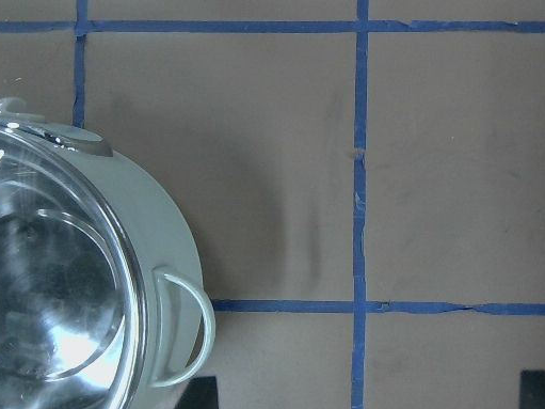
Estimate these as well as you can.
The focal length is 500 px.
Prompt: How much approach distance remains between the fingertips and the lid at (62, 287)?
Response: Roughly 22.1 cm ahead of the tips.

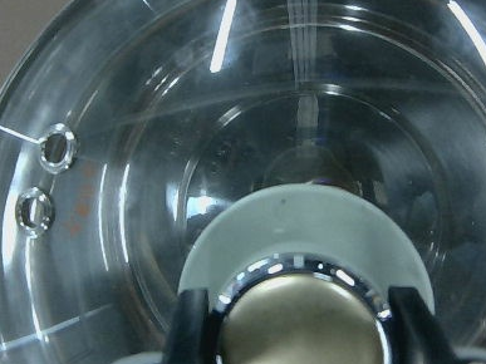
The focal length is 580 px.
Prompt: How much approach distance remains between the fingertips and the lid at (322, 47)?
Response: Roughly 9.7 cm ahead of the tips.

